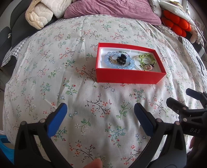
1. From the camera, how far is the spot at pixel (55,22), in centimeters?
The camera is 43.8 cm from the spot at pixel (55,22).
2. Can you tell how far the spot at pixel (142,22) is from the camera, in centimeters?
Looks like 36.1 cm.
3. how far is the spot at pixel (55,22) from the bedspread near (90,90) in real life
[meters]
My estimate is 0.657 m.
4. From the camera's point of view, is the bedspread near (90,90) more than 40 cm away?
no
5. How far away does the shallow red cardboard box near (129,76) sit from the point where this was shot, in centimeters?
Somewhere near 17.2 cm.
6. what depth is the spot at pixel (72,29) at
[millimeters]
That's 299 mm.
